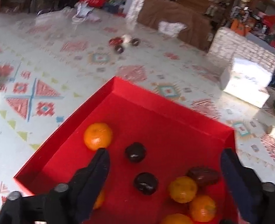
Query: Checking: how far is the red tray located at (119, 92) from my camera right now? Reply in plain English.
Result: I'd estimate 12.8 in.
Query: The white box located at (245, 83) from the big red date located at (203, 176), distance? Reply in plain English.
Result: ~13.6 in
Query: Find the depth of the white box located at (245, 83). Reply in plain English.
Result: It's about 16.7 in away.
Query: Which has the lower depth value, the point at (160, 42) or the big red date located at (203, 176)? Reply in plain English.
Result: Going with the big red date located at (203, 176).
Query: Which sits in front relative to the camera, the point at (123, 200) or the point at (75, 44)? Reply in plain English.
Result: The point at (123, 200) is closer.
